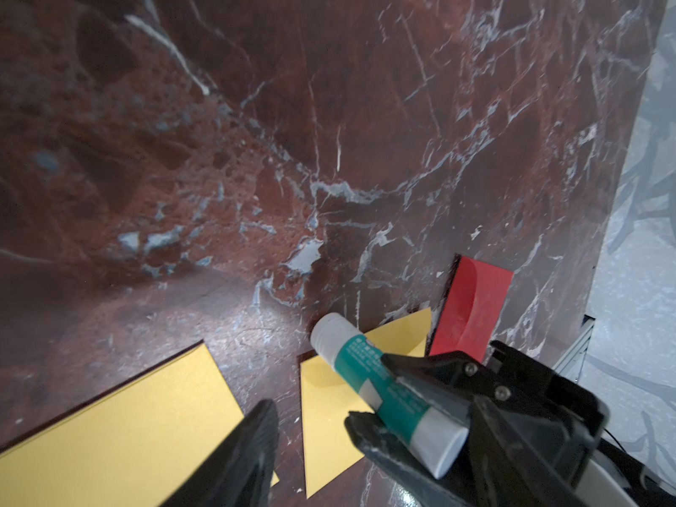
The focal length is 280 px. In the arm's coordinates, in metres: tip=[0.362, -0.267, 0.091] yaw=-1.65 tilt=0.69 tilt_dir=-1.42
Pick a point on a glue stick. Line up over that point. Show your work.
Glue stick: pixel (380, 382)
Going straight down, the gripper lands at: (283, 316)
Offset right in the picture ≈ 0.022 m
Offset up in the picture ≈ -0.016 m
Picture right, in the arm's axes = (cos(yaw), sin(yaw)) = (cos(-1.65), sin(-1.65)) = (-0.079, -0.997)
Picture up, in the arm's axes = (-sin(yaw), cos(yaw)) = (0.997, -0.079)
Move = offset right × picture right + offset up × picture up = 0.022 × (-0.079, -0.997) + (-0.016) × (0.997, -0.079) = (-0.018, -0.021) m
New position = tip + move = (0.362, -0.267) + (-0.018, -0.021) = (0.344, -0.288) m
Distance to move = √((-0.018)² + (-0.021)²) = 0.028 m
Lined up before moving (within 0.02 m)? 0.028 ≥ 0.02, so no
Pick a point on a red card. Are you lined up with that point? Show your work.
Red card: pixel (470, 307)
Going straight down, the gripper lands at: (283, 316)
Offset right in the picture ≈ 0.166 m
Offset up in the picture ≈ -0.048 m (as if seen from straight overhead; perspective puts the point's pixel above the landing spot)
Picture right, in the arm's axes = (cos(yaw), sin(yaw)) = (cos(-1.65), sin(-1.65)) = (-0.079, -0.997)
Picture up, in the arm's axes = (-sin(yaw), cos(yaw)) = (0.997, -0.079)
Move = offset right × picture right + offset up × picture up = 0.166 × (-0.079, -0.997) + (-0.048) × (0.997, -0.079) = (-0.061, -0.162) m
New position = tip + move = (0.362, -0.267) + (-0.061, -0.162) = (0.301, -0.429) m
Distance to move = √((-0.061)² + (-0.162)²) = 0.173 m
Lined up (within 0.02 m)? 0.173 ≥ 0.02, so no
